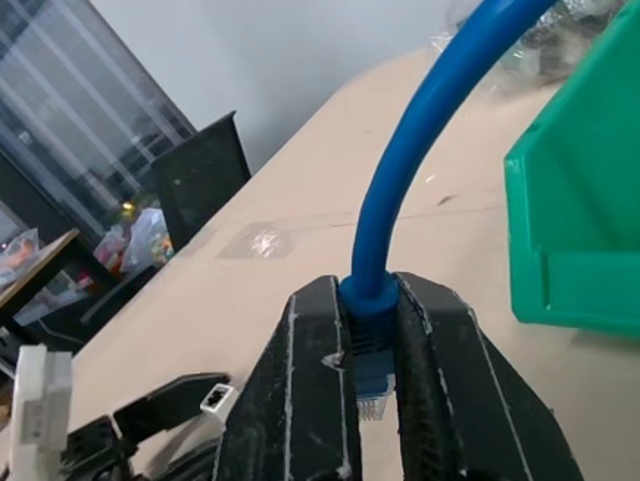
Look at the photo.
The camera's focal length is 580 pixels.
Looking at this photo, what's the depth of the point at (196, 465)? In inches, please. Its depth is about 12 in.
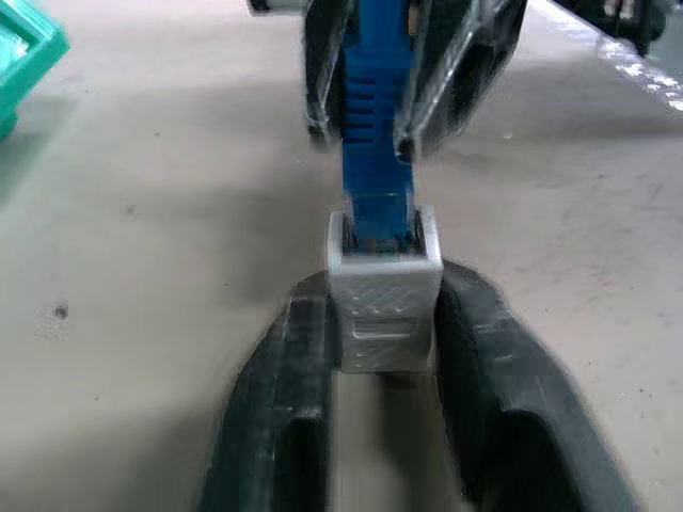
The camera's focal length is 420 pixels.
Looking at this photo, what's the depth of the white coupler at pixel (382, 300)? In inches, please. Its depth is about 3 in.
